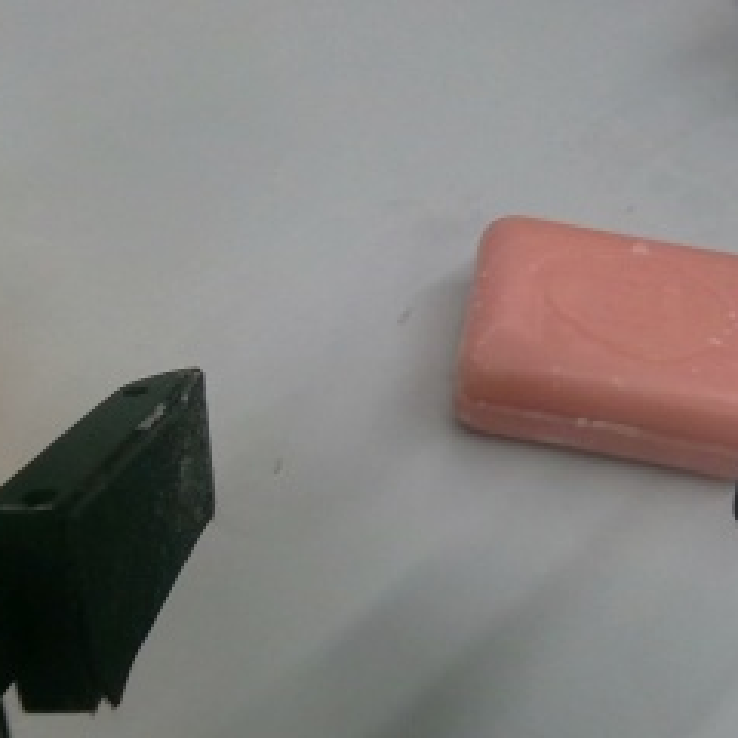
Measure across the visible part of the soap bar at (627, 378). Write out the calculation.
True size: about 5.3 cm
Edges: (613, 454), (653, 242)
Size in the image = sqrt((653 - 613)^2 + (454 - 242)^2) = 216 px
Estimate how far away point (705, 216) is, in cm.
21.4
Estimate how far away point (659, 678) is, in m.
0.135
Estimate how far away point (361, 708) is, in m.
0.128
